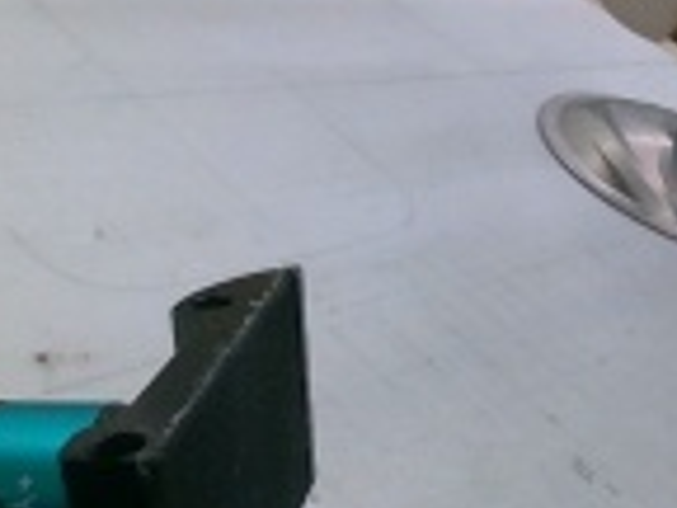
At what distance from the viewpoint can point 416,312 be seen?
0.321m

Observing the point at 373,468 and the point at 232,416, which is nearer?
the point at 232,416

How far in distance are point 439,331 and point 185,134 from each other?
120mm

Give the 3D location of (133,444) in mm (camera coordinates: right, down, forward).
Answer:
(-14, 13, 74)

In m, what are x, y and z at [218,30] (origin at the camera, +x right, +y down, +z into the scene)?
(-0.049, -0.095, 0.456)

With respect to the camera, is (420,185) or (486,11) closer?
(420,185)

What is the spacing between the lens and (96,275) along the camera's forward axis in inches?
11.61

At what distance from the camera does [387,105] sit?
0.445 metres

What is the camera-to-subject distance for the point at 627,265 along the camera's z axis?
1.280 feet

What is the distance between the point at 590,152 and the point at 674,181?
0.138 ft

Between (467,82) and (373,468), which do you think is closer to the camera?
(373,468)

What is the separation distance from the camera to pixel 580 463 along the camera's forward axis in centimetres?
28.3

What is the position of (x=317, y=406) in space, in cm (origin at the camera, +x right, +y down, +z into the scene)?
(-0.4, 4.1, 27.3)

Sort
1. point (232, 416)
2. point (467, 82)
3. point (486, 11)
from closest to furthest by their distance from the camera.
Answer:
point (232, 416)
point (467, 82)
point (486, 11)

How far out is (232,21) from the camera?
47.0 centimetres

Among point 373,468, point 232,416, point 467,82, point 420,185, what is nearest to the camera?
point 232,416

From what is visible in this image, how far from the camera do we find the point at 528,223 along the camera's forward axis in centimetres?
39.5

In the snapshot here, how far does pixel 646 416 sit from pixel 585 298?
0.060m

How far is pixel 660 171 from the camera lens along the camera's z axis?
0.463 meters

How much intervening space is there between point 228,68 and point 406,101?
3.13 inches

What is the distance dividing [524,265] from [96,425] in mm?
300

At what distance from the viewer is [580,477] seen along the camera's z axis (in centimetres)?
27.8

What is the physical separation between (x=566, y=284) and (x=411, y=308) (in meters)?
0.072
